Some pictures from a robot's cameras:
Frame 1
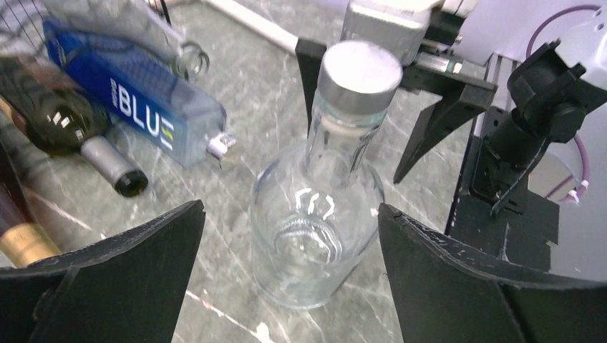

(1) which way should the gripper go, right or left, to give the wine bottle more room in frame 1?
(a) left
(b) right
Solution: (b)
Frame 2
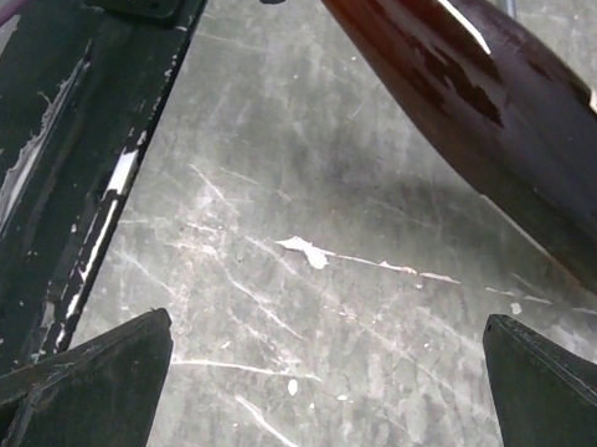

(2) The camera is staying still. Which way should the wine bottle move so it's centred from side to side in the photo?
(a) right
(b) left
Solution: (b)
